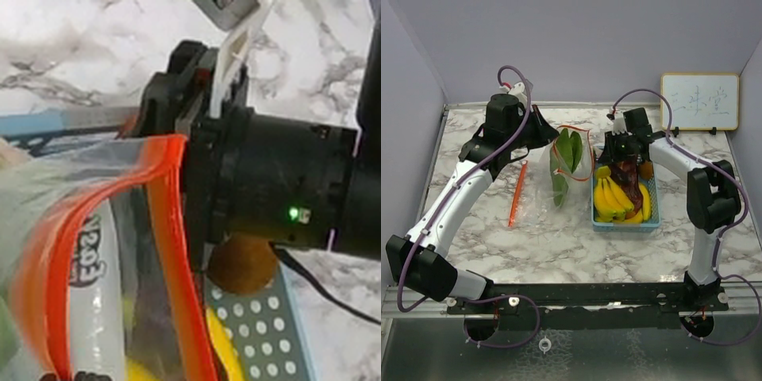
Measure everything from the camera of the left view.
- Find which of pixel (270, 55) and pixel (63, 288) lies farther from the camera.
- Pixel (270, 55).
- I'd like to know the distance between pixel (263, 32) and pixel (270, 55). Report lengths in meters.
- 0.021m.
- What's the distance to pixel (263, 32) from the camera position, in meters?
- 0.694m.
- Need to know how much deeper pixel (333, 267) is than pixel (24, 28). Report lengths in meters.
- 0.149m.
- At what distance from the camera does pixel (292, 22) appear, in meters?
- 0.725m.
- What is the depth value of pixel (281, 317), in meters?
- 0.508m.
- If you stretched a string from pixel (24, 28) straight to pixel (281, 317), how long would it be, in meters?
- 0.260m.
